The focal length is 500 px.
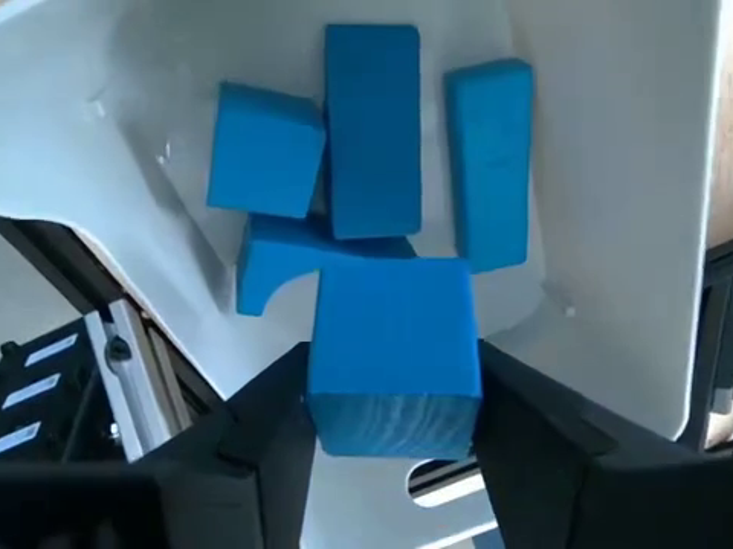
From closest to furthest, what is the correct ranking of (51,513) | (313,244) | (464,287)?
1. (51,513)
2. (464,287)
3. (313,244)

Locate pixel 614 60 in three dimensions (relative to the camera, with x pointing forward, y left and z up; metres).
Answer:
(0.124, -0.061, 0.053)

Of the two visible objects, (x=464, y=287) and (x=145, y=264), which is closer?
(x=464, y=287)

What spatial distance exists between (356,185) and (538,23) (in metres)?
0.07

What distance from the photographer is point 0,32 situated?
0.238 ft

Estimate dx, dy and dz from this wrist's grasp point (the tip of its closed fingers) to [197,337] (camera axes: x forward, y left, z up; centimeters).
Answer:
(4.3, 5.9, -0.1)

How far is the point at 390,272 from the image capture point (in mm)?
96

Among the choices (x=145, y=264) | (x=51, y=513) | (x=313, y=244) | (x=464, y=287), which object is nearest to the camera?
(x=51, y=513)

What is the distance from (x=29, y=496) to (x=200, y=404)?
0.19m

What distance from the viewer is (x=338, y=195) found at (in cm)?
15.5

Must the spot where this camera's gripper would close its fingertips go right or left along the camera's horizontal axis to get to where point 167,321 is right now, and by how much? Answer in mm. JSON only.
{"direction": "left", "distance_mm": 62}

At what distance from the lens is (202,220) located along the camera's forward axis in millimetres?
174

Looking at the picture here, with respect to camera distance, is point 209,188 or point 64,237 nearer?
point 209,188

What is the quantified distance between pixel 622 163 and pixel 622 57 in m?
0.03

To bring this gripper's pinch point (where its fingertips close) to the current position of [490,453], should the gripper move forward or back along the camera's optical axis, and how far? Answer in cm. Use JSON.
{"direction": "back", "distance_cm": 2.2}

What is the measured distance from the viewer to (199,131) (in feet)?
0.52

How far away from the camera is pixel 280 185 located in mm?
143

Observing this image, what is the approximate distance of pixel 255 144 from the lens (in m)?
0.14

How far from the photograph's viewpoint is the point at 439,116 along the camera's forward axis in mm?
173

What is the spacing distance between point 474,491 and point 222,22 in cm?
19.2

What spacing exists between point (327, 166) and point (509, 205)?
67mm

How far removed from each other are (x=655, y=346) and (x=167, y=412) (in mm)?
169

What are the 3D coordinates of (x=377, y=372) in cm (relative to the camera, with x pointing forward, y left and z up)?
(8.5, -0.2, -1.7)

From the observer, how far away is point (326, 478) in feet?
0.63

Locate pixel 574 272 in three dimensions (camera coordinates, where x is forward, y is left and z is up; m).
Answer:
(0.198, -0.082, 0.001)

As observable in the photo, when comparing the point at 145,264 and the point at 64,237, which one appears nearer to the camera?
the point at 145,264

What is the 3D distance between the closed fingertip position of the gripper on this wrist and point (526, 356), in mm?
140
